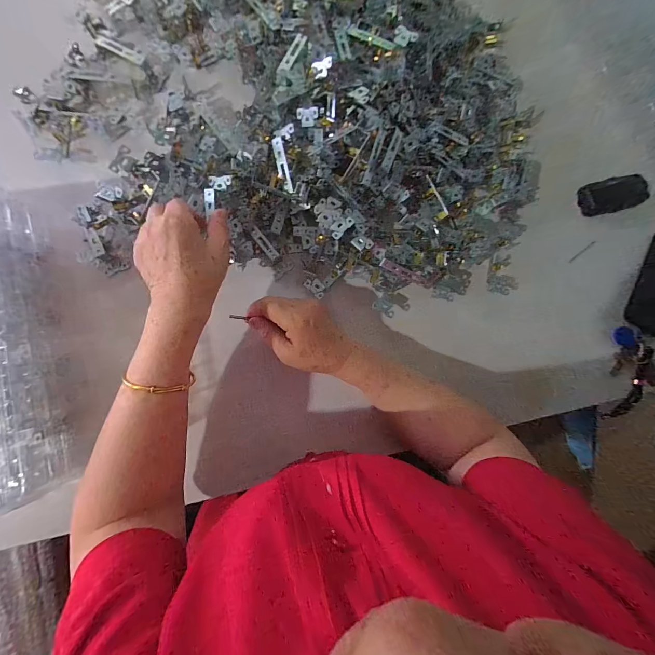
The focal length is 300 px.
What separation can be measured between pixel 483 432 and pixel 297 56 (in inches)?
21.43

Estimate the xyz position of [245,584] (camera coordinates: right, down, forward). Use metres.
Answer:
(-0.060, 0.188, 0.218)

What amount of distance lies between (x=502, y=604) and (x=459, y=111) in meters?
0.56

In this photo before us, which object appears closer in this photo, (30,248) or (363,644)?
(363,644)

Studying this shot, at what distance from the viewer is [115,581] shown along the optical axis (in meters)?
0.23

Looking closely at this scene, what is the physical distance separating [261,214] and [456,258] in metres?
0.29

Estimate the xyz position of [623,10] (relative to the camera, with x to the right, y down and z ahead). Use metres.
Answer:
(0.463, -0.496, 0.468)

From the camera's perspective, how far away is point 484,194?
0.47m

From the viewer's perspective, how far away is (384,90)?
0.41m

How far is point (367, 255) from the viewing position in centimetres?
43.2

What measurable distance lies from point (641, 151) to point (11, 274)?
94.3 centimetres

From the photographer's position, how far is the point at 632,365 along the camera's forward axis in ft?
1.60

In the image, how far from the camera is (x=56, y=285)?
0.39 meters

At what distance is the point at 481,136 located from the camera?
460mm

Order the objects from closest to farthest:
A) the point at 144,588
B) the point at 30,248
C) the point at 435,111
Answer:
1. the point at 144,588
2. the point at 30,248
3. the point at 435,111

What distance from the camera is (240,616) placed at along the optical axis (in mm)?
203

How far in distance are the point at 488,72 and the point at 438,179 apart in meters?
0.21

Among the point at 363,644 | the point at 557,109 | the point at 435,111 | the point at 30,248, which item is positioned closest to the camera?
the point at 363,644

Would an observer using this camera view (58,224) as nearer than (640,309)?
Yes

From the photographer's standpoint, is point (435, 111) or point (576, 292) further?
point (576, 292)

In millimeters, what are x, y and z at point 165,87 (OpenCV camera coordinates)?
(-234, -347, 432)

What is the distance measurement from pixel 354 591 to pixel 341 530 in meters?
0.05

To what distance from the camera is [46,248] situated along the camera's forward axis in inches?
15.36
